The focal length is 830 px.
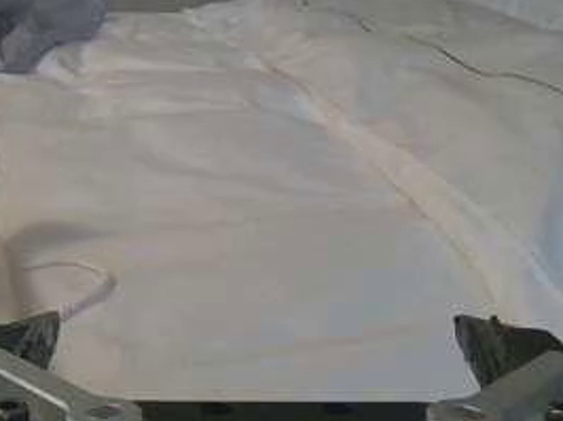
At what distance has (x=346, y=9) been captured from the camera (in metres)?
1.426

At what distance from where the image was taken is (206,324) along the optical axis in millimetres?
498

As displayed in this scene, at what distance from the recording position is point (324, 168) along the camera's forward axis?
767 mm

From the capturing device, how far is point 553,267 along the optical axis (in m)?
0.524

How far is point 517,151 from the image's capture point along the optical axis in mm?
674

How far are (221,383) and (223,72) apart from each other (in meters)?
0.717

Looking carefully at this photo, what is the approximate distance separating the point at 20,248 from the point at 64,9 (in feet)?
3.336

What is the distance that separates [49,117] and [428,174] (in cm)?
43.5

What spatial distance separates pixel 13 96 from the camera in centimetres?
95.6

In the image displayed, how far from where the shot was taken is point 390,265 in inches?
22.66

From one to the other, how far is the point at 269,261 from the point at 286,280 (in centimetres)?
2.9

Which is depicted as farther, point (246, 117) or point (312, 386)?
point (246, 117)

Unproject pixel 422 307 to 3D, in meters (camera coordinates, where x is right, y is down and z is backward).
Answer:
(0.085, 0.059, -0.525)

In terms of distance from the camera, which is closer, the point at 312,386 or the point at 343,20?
the point at 312,386

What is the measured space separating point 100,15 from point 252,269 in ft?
3.673

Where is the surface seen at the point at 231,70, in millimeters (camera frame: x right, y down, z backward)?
(-70, -195, -1142)

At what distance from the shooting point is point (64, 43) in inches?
52.05

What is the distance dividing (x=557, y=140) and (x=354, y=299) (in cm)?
26.3

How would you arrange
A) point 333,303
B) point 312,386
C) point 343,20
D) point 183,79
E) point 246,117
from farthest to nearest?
point 343,20
point 183,79
point 246,117
point 333,303
point 312,386

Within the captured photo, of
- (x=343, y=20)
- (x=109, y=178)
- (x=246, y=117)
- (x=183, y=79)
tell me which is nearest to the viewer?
(x=109, y=178)

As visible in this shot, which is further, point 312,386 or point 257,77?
point 257,77

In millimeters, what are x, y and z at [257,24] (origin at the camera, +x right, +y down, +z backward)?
(-42, -317, -1391)

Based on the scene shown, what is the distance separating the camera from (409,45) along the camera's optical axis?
1.059 m
